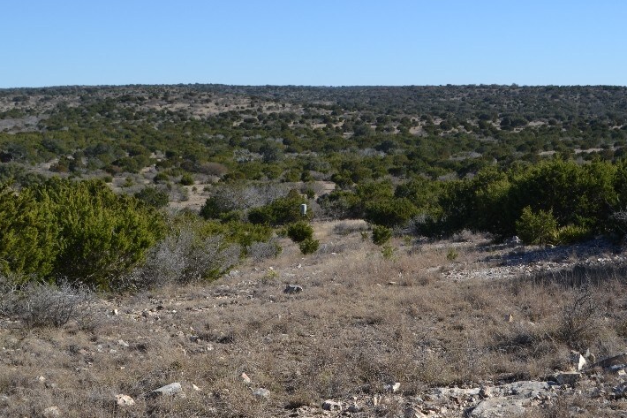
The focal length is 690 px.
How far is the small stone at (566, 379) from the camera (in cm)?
560.2
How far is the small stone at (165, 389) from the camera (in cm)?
579.3
